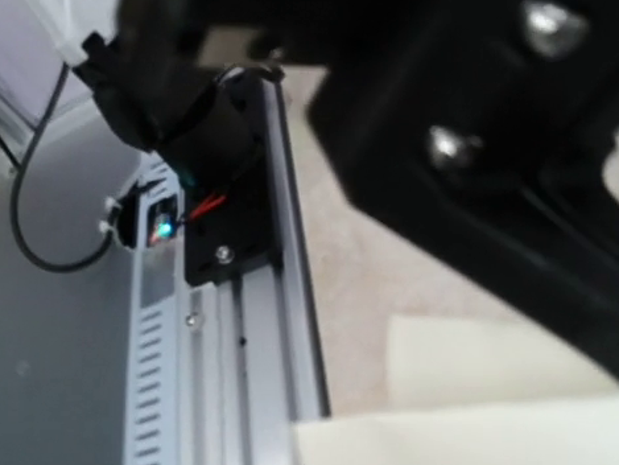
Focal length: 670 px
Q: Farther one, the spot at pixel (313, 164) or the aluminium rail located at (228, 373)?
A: the spot at pixel (313, 164)
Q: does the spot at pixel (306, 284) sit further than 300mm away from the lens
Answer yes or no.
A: yes
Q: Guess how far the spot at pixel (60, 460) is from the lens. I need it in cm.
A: 40.7cm
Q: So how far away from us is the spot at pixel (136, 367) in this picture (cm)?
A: 42.3cm
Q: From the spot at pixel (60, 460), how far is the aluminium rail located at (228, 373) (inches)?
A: 5.2in
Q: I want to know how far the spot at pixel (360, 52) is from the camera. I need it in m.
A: 0.090m
